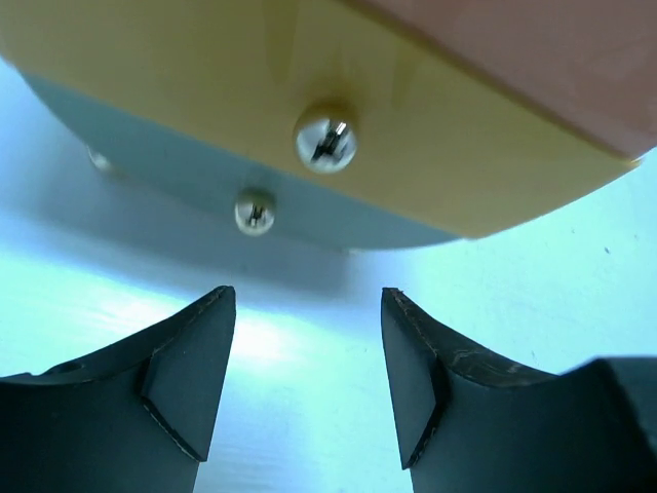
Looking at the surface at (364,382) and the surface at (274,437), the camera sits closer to the surface at (274,437).
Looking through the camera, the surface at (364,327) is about 11.0 in away.
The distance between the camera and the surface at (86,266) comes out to 8.5 in.
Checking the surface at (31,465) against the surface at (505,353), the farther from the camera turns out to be the surface at (505,353).
